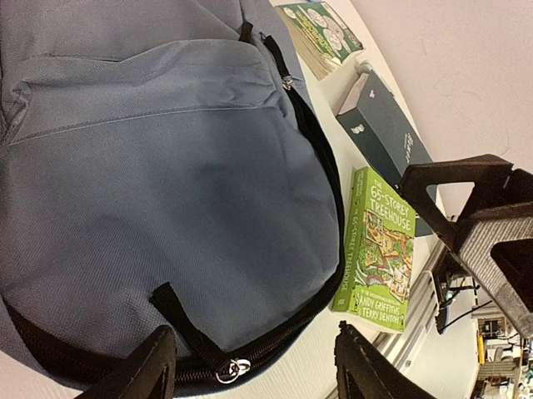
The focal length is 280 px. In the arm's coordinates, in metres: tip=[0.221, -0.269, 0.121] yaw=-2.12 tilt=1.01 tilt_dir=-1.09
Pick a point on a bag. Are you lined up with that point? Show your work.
Bag: pixel (171, 186)
Spot straight below the gripper: (168, 318)
Error right in the picture ≈ -0.006 m
Error up in the picture ≈ 0.085 m
Picture right, in the arm's axes = (cos(yaw), sin(yaw)) = (cos(-2.12), sin(-2.12)) = (-0.522, -0.853)
Picture up, in the arm's axes = (-sin(yaw), cos(yaw)) = (0.853, -0.522)
Move = error right * picture right + error up * picture up = -0.006 * (-0.522, -0.853) + 0.085 * (0.853, -0.522) = (0.076, -0.039) m
New position = tip + move = (0.221, -0.269) + (0.076, -0.039) = (0.297, -0.308) m
Length of the move = sqrt(0.076^2 + (-0.039)^2) = 0.085 m
Lined up (within 0.02 m)? 0.085 >= 0.02, so no
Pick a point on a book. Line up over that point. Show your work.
Book: pixel (372, 293)
Spot straight below the gripper: (168, 318)
Error right in the picture ≈ 0.237 m
Error up in the picture ≈ 0.015 m
Picture right, in the arm's axes = (cos(yaw), sin(yaw)) = (cos(-2.12), sin(-2.12)) = (-0.522, -0.853)
Picture up, in the arm's axes = (-sin(yaw), cos(yaw)) = (0.853, -0.522)
Move = error right * picture right + error up * picture up = 0.237 * (-0.522, -0.853) + 0.015 * (0.853, -0.522) = (-0.111, -0.210) m
New position = tip + move = (0.221, -0.269) + (-0.111, -0.210) = (0.110, -0.479) m
Length of the move = sqrt((-0.111)^2 + (-0.210)^2) = 0.238 m
Lined up already (within 0.02 m)? 0.238 >= 0.02, so no
